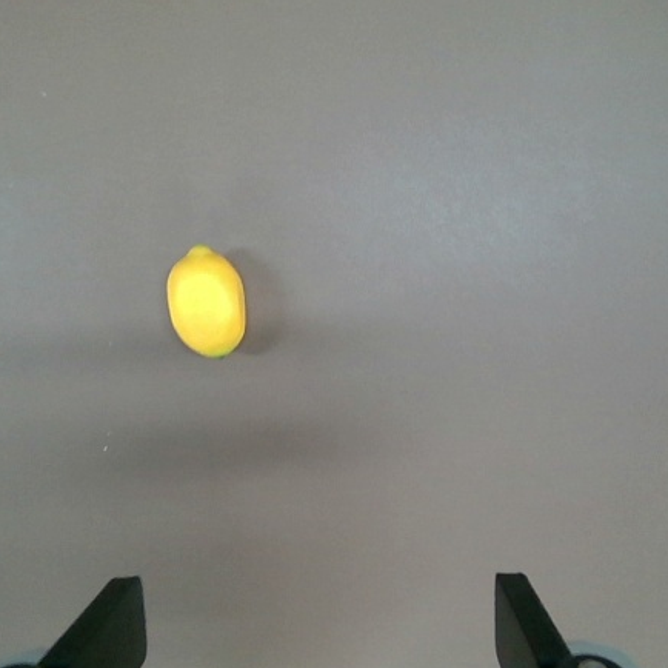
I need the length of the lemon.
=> The span of the lemon along its longest direction is 0.091 metres.
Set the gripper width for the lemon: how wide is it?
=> The width across the lemon works out to 0.060 metres.
